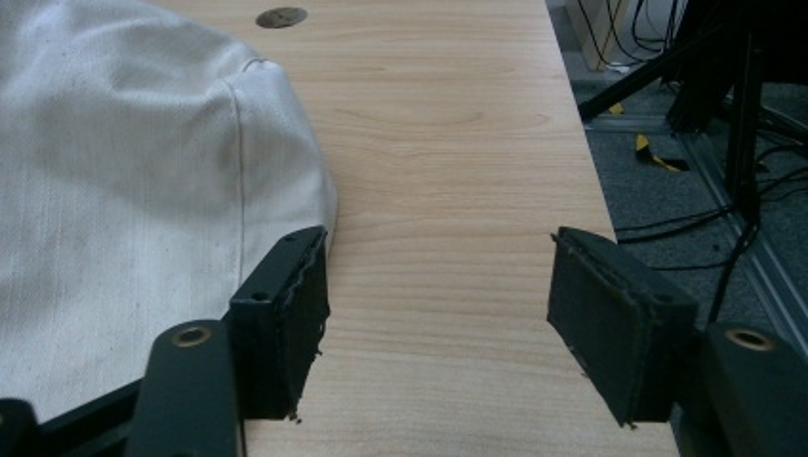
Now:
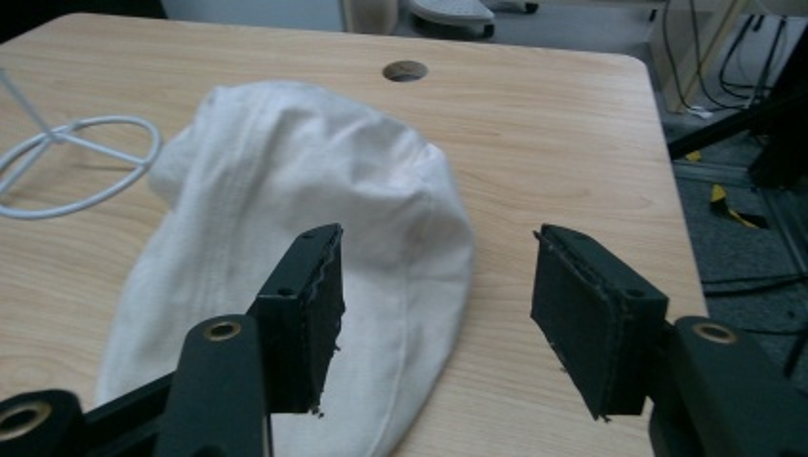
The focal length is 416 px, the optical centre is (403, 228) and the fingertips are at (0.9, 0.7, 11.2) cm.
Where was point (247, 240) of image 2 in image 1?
out of view
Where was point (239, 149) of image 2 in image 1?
out of view
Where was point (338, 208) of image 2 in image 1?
[105, 127]
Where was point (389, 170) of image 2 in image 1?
[198, 85]
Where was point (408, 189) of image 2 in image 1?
[205, 95]
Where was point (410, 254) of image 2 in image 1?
[239, 190]
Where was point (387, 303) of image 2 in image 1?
[212, 255]
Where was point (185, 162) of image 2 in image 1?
out of view
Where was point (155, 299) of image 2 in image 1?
out of view
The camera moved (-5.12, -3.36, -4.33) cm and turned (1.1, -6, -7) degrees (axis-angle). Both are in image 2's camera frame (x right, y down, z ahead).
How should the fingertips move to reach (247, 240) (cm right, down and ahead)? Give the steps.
Same point in image 1: out of view, so can't triangulate
Depth by eye ~ 18.8 cm
Right of the camera = (x - centre x) * depth / focal length = (247 - 403) * 18.8 / 416 = -7.1 cm
Down from the camera = (y - centre y) * depth / focal length = (240 - 228) * 18.8 / 416 = 0.5 cm
From the fingertips = (right, down, depth) - fingertips = (-7.1, 0.5, 18.8) - (0.9, 0.7, 11.2) = (-8.0, -0.2, 7.6) cm
If I closed now, would that point be between the fingertips? no
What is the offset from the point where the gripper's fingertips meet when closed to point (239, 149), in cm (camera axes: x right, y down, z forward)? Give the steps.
Same point in image 1: out of view, so can't triangulate
Depth by eye ~ 18.0 cm
Right of the camera = (x - centre x) * depth / focal length = (239 - 403) * 18.0 / 416 = -7.1 cm
Down from the camera = (y - centre y) * depth / focal length = (149 - 228) * 18.0 / 416 = -3.4 cm
From the fingertips = (right, down, depth) - fingertips = (-7.1, -3.4, 18.0) - (0.9, 0.7, 11.2) = (-8.0, -4.1, 6.8) cm
If I closed now, would that point be between the fingertips? no
